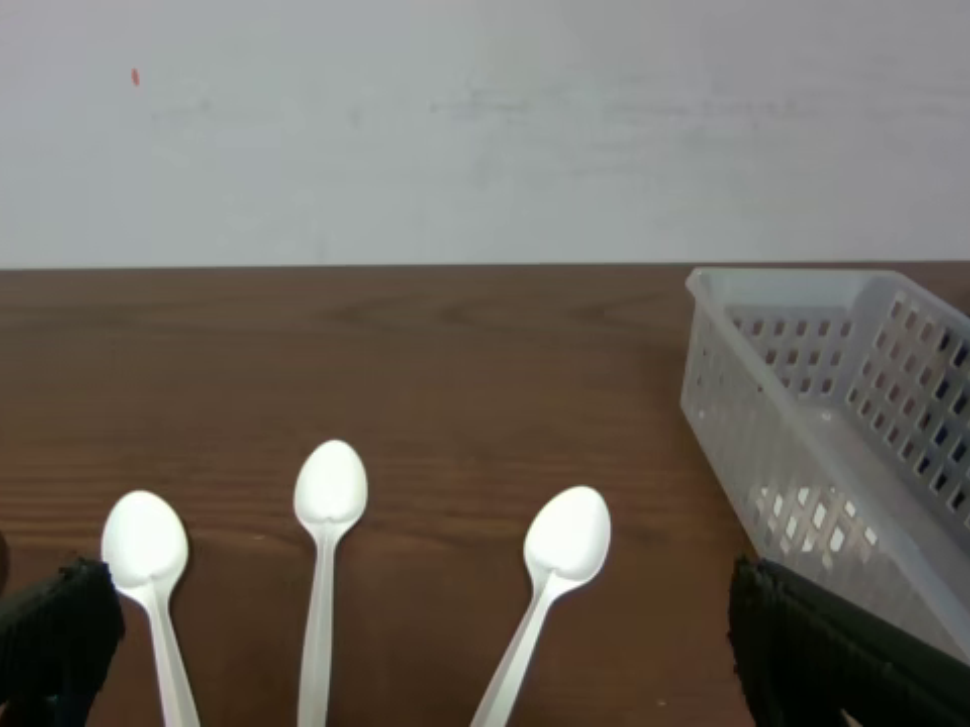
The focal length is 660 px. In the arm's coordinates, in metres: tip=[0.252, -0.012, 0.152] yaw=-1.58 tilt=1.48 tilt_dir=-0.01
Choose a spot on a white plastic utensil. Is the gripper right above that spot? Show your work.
White plastic utensil: at (326, 493)
Where the gripper would land: below the image
Error right in the image ≈ -0.042 m
Error up in the image ≈ 0.192 m
Image right, in the arm's axes = (cos(yaw), sin(yaw)) = (cos(-1.58), sin(-1.58)) = (-0.009, -1.000)
Image up, in the arm's axes = (-sin(yaw), cos(yaw)) = (1.000, -0.009)
Move = error right · image right + error up · image up = -0.042 · (-0.009, -1.000) + 0.192 · (1.000, -0.009) = (0.192, 0.040) m
Target = tip + move = (0.252, -0.012) + (0.192, 0.040) = (0.444, 0.028) m
Distance to move = √(0.192² + 0.040²) = 0.196 m
Lined up (within 0.02 m)? 0.196 ≥ 0.02, so no
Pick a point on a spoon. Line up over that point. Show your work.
Spoon: at (564, 548)
Where the gripper would land: below the image
Error right in the image ≈ 0.075 m
Error up in the image ≈ 0.158 m
Image right, in the arm's axes = (cos(yaw), sin(yaw)) = (cos(-1.58), sin(-1.58)) = (-0.009, -1.000)
Image up, in the arm's axes = (-sin(yaw), cos(yaw)) = (1.000, -0.009)
Move = error right · image right + error up · image up = 0.075 · (-0.009, -1.000) + 0.158 · (1.000, -0.009) = (0.157, -0.076) m
Target = tip + move = (0.252, -0.012) + (0.157, -0.076) = (0.409, -0.088) m
Distance to move = √(0.157² + (-0.076)²) = 0.174 m
Lined up before the move (within 0.02 m)? 0.174 ≥ 0.02, so no
